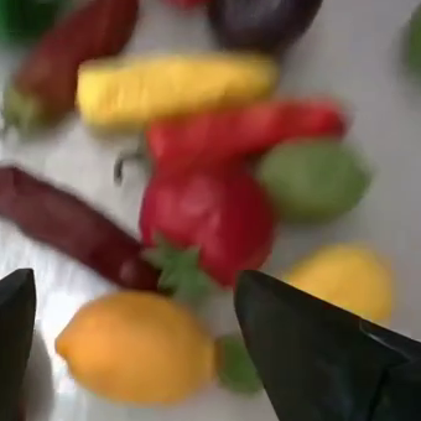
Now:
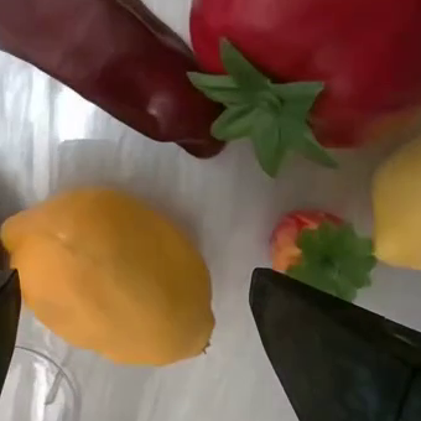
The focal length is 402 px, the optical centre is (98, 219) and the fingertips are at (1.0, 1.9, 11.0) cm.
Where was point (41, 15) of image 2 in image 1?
[59, 224]
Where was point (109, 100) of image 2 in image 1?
[98, 266]
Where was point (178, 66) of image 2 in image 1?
[134, 249]
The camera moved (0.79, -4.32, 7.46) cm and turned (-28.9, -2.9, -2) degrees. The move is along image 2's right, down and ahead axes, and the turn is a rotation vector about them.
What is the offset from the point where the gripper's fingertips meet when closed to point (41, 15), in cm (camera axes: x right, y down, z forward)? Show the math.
In image 1: (59, 224)
Lens distortion: small
Corrected for the turn = (59, 224) rotated by (28.9, 2.9, 2) degrees = (80, 3)
Shift in x = 80 − 41 = 39 px
Pixels from centre = 80 − 98 = -18 px
Depth = (focal length × move right − pixels from centre × move ahead) ÷ shift = (402 × 0.79 − (-18) × 7.46) ÷ 39 = (317.58 − (-134.28)) ÷ 39 = 451.86 ÷ 39 = 11.6 cm
Right of the camera = (x − centre x) × depth ÷ focal length = (41 − 98) × 11.6 ÷ 402 = -1.6 cm
Down from the camera = (y − centre y) × depth ÷ focal length = (15 − 219) × 11.6 ÷ 402 = -5.9 cm
From the fingertips = (right, down, depth) − fingertips = (-1.6, -5.9, 11.6) − (1.0, 1.9, 11.0) = (-2.6, -7.8, 0.6) cm
Between the fingers? no
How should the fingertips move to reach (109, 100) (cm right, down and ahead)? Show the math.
In image 1: (98, 266)
Lens distortion: small
Corrected for the turn = (98, 266) rotated by (28.9, 2.9, 2) degrees = (122, 55)
Shift in y = 55 − 100 = -45 px
Pixels from centre = 55 − 219 = -164 px
Depth = (focal length × move down − pixels from centre × move ahead) ÷ shift = (402 × (-4.32) − (-164) × 7.46) ÷ (-45) = (-1736.64 − (-1223.44)) ÷ (-45) = -513.2 ÷ (-45) = 11.4 cm
Right of the camera = (x − centre x) × depth ÷ focal length = (109 − 98) × 11.4 ÷ 402 = 0.3 cm
Down from the camera = (y − centre y) × depth ÷ focal length = (100 − 219) × 11.4 ÷ 402 = -3.4 cm
From the fingertips = (right, down, depth) − fingertips = (0.3, -3.4, 11.4) − (1.0, 1.9, 11.0) = (-0.7, -5.3, 0.4) cm
Between the fingers? no
